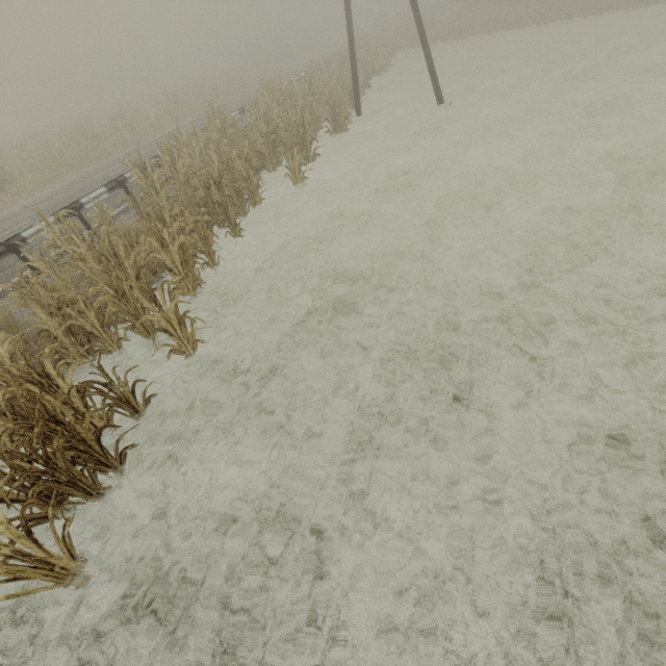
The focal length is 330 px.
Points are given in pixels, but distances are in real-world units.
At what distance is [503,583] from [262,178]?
1271 cm

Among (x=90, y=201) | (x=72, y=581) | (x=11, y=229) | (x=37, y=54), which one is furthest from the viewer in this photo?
(x=37, y=54)

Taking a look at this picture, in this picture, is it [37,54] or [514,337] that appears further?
[37,54]

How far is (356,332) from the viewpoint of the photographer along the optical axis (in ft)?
18.5

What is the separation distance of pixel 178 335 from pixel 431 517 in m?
4.36

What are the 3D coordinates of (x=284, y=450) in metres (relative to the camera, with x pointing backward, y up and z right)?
(-4.28, -1.50, -0.62)

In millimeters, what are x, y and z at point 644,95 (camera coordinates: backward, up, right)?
(-11594, 8279, 10851)

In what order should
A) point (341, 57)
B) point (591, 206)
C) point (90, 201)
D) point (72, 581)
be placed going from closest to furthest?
point (72, 581)
point (591, 206)
point (90, 201)
point (341, 57)

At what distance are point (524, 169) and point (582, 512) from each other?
9067mm

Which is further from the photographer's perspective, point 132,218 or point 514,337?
point 132,218

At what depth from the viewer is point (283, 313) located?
6.35m

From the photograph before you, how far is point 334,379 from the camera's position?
4.98 metres

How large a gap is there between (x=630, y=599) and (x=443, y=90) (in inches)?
927

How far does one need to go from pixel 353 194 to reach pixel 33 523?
9.77 meters

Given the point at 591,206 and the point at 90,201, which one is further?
the point at 90,201

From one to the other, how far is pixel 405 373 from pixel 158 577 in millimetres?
3732

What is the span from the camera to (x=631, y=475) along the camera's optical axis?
3402 millimetres

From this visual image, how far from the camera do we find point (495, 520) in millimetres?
3316

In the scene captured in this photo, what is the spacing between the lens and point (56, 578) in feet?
10.6

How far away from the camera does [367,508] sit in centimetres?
360

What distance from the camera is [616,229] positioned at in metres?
6.45

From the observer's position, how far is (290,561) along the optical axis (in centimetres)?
337
